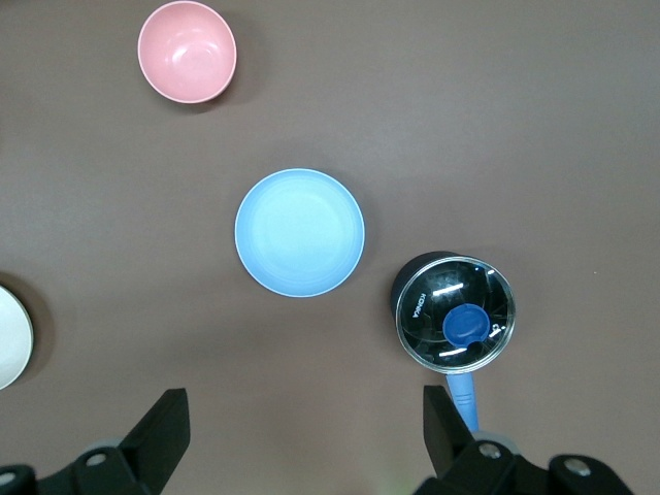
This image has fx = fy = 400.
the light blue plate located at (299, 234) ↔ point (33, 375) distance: 50.6 centimetres
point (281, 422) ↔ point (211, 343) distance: 17.6 centimetres
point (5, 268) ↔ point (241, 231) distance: 38.9 centimetres
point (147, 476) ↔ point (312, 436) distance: 60.8 centimetres
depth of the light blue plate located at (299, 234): 63.0 centimetres
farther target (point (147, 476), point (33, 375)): Point (33, 375)
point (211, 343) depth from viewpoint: 65.3 centimetres
